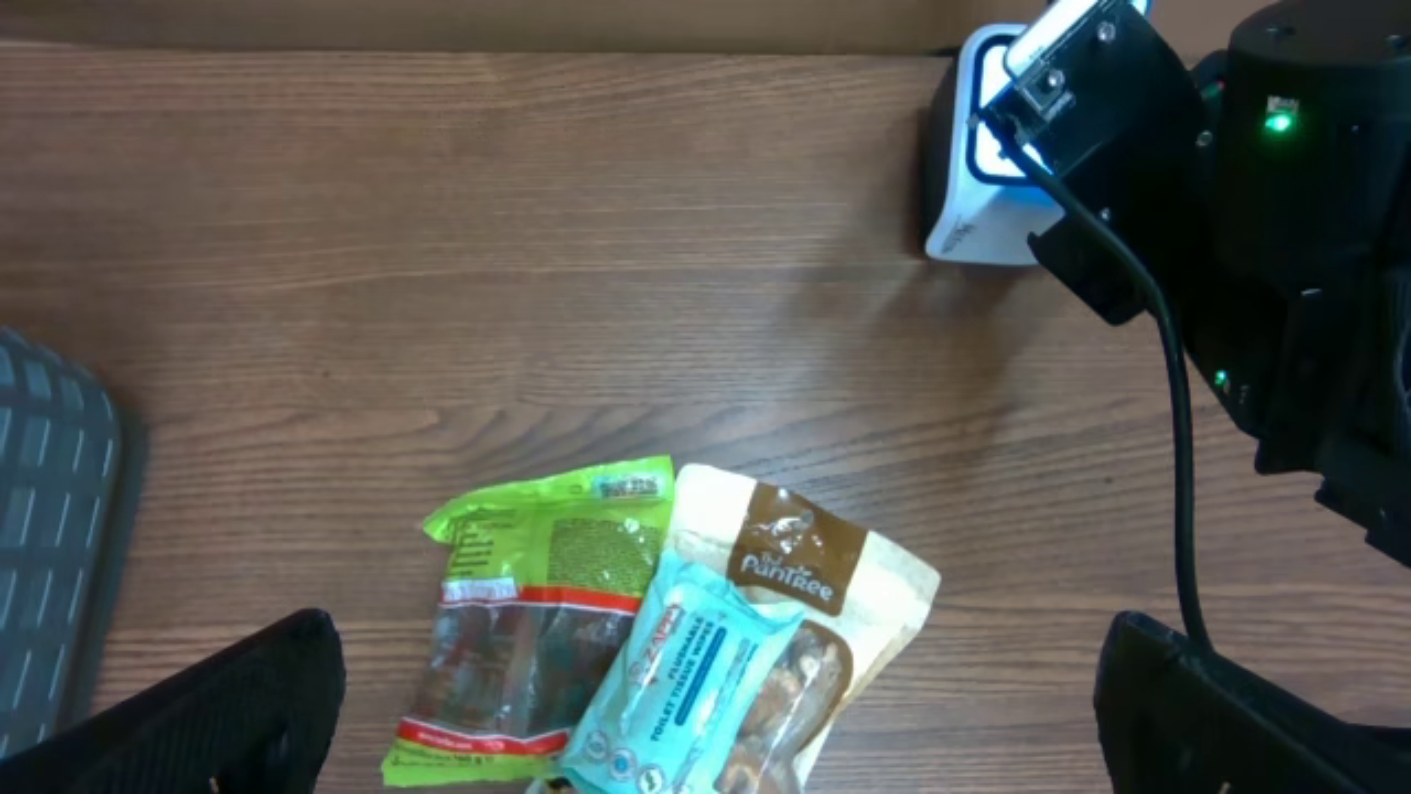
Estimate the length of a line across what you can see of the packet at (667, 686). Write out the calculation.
Actual size ≈ 6.8 cm
Endpoints: (615, 660), (739, 722)
Apparent size = √((739 - 615)² + (722 - 660)²) = 139 px
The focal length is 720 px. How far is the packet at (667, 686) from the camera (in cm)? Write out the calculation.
Distance = focal length × actual size / apparent size = 720 × 6.8 / 139 = 35.2 cm
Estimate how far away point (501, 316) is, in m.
0.454
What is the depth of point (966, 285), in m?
0.475
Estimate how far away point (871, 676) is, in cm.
39.0
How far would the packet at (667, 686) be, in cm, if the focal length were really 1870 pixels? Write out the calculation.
Distance = focal length × actual size / apparent size = 1870 × 6.8 / 139 = 91.5 cm
